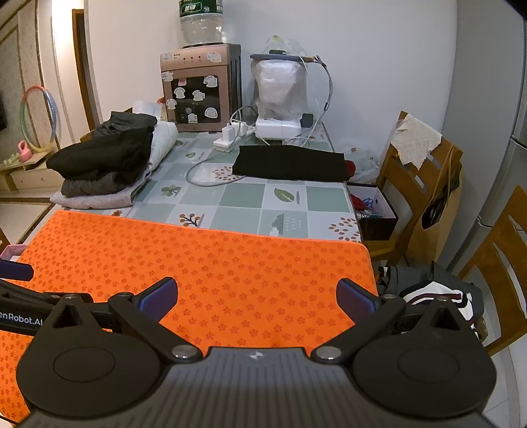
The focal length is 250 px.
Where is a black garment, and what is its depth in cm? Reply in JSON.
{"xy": [275, 162], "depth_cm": 64.7}
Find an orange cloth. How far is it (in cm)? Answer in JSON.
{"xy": [249, 290], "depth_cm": 37.1}
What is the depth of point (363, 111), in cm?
99.6
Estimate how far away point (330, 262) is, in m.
0.411
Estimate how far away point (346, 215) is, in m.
0.509
